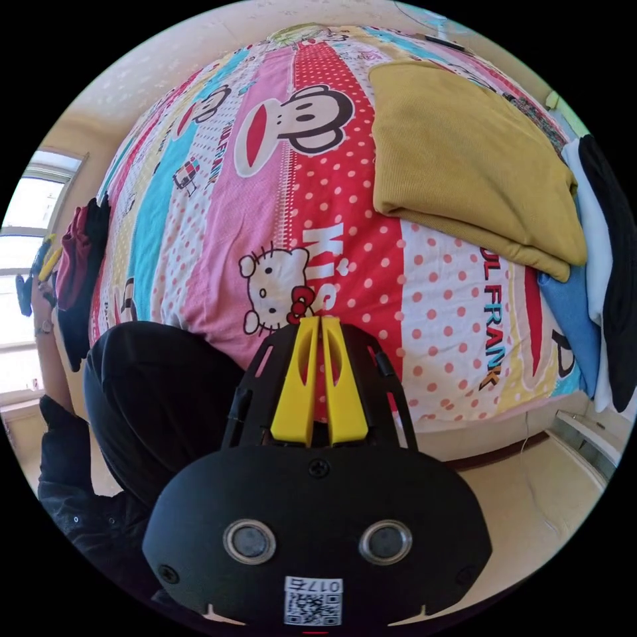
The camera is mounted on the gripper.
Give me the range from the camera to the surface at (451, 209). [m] 0.112m.
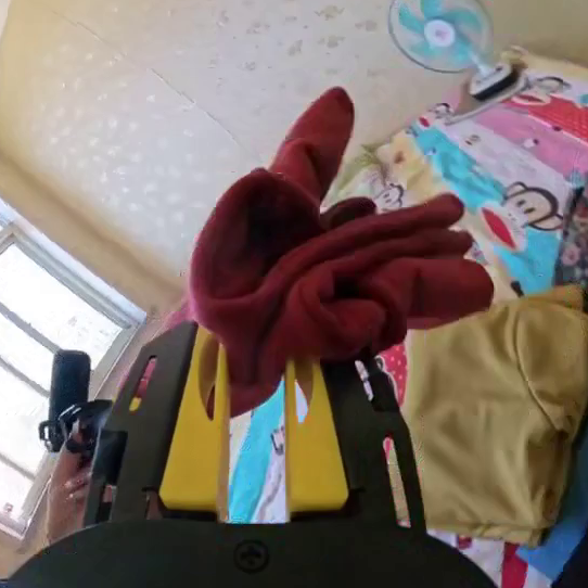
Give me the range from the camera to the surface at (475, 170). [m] 0.756m.
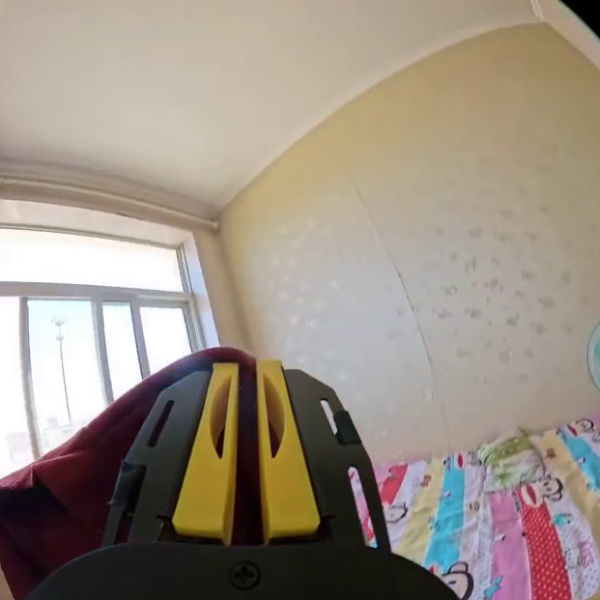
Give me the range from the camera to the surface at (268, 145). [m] 2.225m.
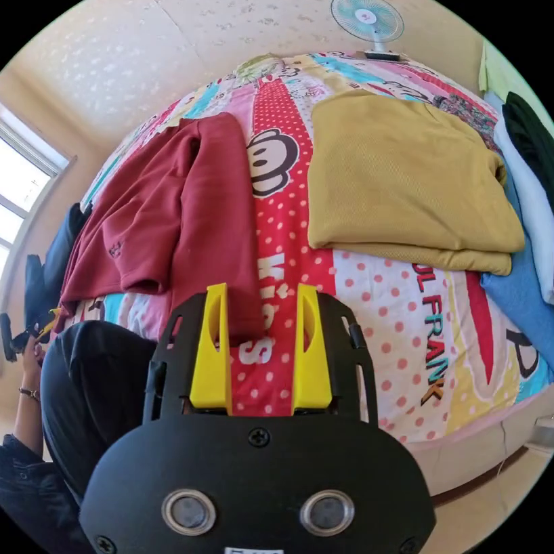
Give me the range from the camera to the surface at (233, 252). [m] 0.212m.
